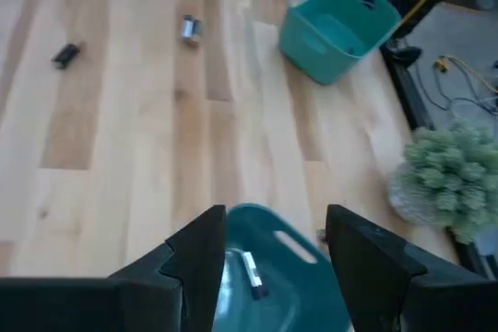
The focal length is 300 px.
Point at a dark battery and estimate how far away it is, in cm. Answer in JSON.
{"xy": [69, 52], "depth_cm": 36.6}
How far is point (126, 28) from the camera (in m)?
0.42
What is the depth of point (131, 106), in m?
0.37
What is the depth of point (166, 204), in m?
0.33
